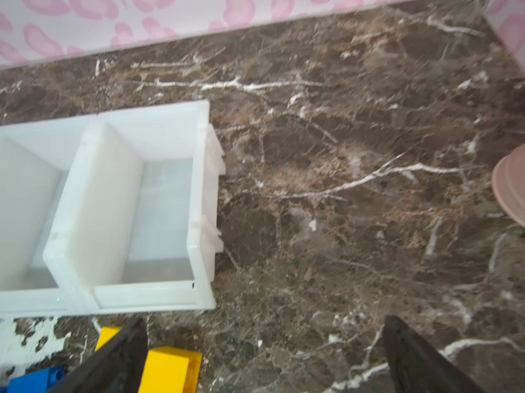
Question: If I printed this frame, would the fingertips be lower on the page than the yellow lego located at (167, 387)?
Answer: no

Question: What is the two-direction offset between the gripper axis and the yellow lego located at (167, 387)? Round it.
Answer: left: 7 cm, down: 12 cm

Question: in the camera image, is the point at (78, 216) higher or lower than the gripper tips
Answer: higher

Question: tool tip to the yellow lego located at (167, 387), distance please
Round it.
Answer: 15 cm

